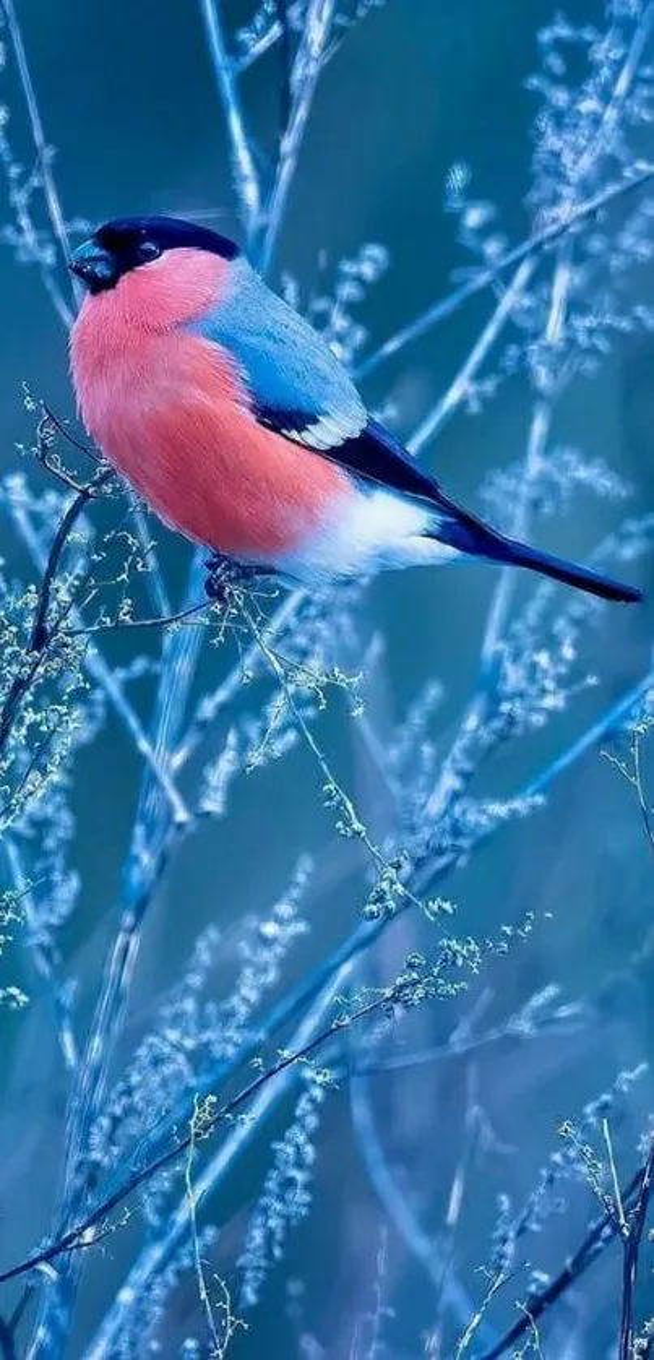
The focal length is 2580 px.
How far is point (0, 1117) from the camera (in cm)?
62.3
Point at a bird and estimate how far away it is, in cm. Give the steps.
Location: (255, 421)
Opposite edges: (70, 265), (635, 601)
Span in the image = √((635 − 70)² + (601 − 265)²) = 657 px
Actual span ≈ 15.0 cm
Distance from the camera = focal length × actual span / span in the image = 2580 × 15.0 / 657 = 58.9 cm
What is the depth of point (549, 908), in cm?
64.4
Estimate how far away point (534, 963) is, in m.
0.646
